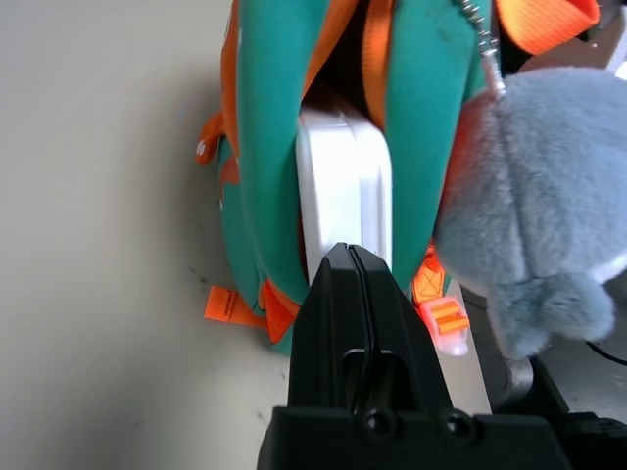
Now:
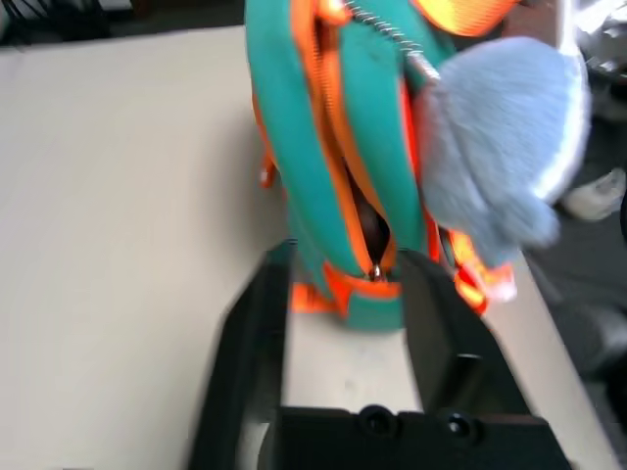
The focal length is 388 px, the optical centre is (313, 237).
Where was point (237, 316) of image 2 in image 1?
on the gripper
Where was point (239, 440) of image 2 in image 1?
on the gripper
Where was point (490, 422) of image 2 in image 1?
on the gripper
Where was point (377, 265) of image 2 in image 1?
hidden
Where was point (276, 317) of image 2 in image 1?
on the gripper
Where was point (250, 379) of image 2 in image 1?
on the gripper
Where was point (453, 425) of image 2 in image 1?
on the gripper
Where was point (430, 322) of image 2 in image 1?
on the gripper
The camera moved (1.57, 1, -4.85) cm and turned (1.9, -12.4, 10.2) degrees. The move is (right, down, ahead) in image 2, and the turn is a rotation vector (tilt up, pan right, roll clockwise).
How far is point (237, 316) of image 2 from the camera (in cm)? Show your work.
In image 1: it moves with the camera, so can't triangulate
Estimated depth ≈ 9.1 cm
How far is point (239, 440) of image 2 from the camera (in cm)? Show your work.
In image 1: it moves with the camera, so can't triangulate
Estimated depth ≈ 6.3 cm
